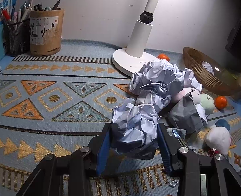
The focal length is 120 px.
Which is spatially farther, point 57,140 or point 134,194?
point 57,140

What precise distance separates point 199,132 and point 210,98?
0.07 m

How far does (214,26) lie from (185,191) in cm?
60.4

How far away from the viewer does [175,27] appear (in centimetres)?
36.0

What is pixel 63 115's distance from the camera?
17.3cm

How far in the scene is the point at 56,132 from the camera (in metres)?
0.15

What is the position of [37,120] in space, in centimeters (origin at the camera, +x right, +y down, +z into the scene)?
(-12.3, 3.4, 15.2)

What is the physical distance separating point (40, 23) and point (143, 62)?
0.946 feet

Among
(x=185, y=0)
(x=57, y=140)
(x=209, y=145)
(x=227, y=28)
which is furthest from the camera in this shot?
(x=227, y=28)

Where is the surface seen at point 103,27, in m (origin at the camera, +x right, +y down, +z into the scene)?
(-0.059, -0.216, 0.335)

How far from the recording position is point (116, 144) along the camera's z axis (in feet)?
0.35

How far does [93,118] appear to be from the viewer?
0.18 metres

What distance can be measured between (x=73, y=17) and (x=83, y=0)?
0.06m

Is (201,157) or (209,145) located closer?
(201,157)

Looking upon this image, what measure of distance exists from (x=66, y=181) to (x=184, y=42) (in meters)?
0.54

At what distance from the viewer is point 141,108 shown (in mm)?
120

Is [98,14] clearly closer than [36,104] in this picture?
No

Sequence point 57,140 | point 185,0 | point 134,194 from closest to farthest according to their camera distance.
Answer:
point 134,194 < point 57,140 < point 185,0

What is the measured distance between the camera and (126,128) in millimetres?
103

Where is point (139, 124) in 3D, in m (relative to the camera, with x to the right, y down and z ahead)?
(0.017, 0.024, 0.109)

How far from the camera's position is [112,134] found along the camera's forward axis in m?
0.11

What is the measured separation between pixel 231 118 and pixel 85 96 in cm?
40.8

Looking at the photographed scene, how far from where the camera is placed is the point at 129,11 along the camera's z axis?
1.012 feet
